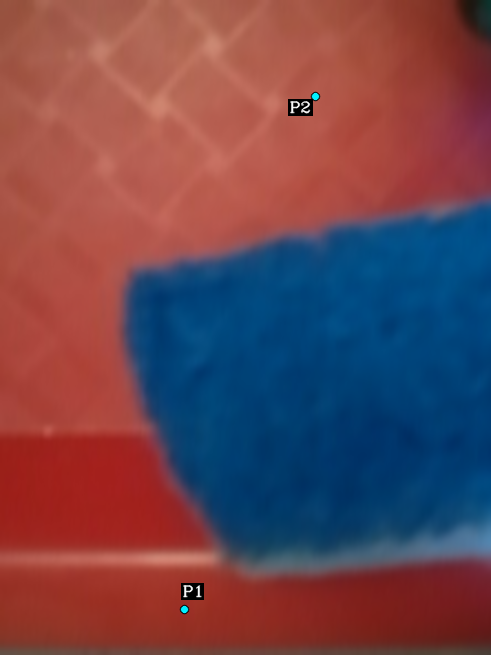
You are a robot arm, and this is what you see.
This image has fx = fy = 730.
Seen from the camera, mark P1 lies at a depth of 6.3cm.
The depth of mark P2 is 7.2cm.
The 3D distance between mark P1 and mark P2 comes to 5.0cm.
